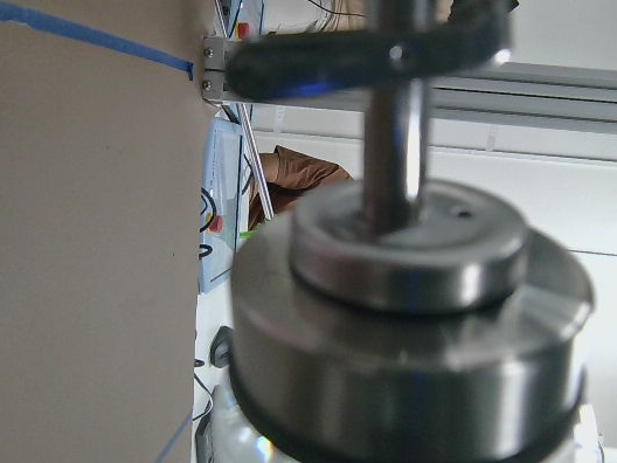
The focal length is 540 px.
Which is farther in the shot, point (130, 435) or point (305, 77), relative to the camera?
point (130, 435)

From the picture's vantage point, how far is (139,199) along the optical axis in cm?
45.8

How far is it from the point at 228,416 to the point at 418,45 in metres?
0.131

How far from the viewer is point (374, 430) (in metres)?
0.139

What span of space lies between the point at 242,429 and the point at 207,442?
0.979 m

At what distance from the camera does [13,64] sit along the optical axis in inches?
11.30

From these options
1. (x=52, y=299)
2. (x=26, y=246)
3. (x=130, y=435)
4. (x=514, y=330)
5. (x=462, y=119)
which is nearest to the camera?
(x=514, y=330)

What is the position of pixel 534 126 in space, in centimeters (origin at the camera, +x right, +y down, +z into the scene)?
(22.3, -10.3, 52.5)

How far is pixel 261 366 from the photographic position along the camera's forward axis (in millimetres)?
156

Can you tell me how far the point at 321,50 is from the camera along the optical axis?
0.125m

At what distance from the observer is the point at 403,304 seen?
146 mm

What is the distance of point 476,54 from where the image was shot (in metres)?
0.143

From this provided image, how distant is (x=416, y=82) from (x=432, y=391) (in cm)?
7.8

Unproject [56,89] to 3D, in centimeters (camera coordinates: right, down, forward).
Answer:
(-15.1, -8.5, 32.7)

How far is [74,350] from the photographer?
37.9 centimetres

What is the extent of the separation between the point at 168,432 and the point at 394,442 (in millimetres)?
509

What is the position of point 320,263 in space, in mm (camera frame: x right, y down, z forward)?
(4, 9, 156)

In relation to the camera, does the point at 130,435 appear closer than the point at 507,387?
No

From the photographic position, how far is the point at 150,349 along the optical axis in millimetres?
513

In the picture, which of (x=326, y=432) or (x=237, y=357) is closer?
(x=326, y=432)

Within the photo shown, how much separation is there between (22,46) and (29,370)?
186mm

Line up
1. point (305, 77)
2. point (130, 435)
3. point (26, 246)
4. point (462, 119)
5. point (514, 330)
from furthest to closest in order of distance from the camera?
point (462, 119), point (130, 435), point (26, 246), point (514, 330), point (305, 77)

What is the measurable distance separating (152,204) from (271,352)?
1.185 feet
